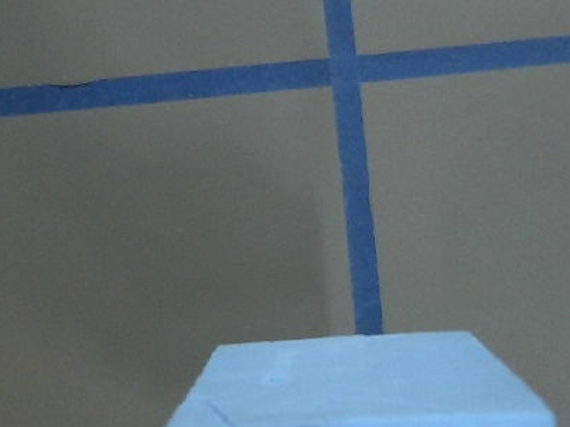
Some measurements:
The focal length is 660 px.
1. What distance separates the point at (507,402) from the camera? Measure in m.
0.112 m
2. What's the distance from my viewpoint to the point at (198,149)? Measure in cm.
23.2 cm
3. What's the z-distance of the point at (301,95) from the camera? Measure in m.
0.231 m
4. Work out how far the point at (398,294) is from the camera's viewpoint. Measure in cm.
23.2 cm
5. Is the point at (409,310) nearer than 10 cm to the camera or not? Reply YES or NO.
NO
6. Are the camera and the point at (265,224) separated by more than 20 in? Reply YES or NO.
NO
